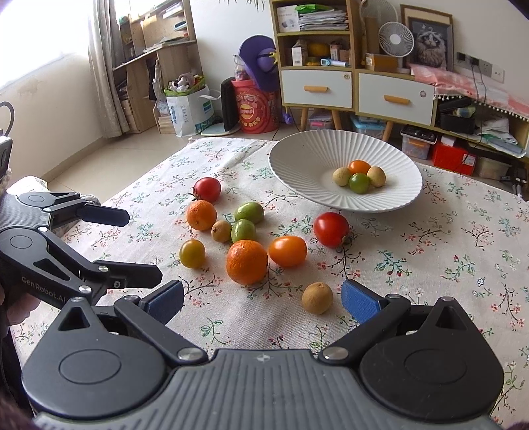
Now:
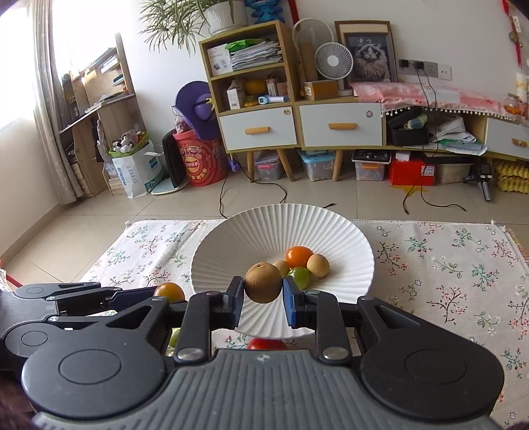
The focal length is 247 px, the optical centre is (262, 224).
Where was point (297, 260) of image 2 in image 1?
[359, 168]
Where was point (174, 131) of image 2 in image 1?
[233, 78]
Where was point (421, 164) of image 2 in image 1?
[463, 153]
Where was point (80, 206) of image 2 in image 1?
[124, 141]
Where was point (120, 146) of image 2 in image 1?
[176, 85]
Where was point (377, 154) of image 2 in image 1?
[424, 134]
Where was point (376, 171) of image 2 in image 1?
[421, 149]
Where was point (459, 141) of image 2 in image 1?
[501, 139]
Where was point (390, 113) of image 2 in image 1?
[442, 97]
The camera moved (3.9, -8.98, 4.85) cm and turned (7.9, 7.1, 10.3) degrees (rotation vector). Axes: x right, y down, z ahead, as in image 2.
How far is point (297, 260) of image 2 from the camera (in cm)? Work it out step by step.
Same point in image 1: (359, 168)
Lens distortion: too large to triangulate
Depth by eye ≈ 28.1 cm
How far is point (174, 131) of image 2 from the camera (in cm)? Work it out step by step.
Same point in image 1: (233, 78)
Lens distortion: too large to triangulate
Depth by eye ≈ 133.1 cm
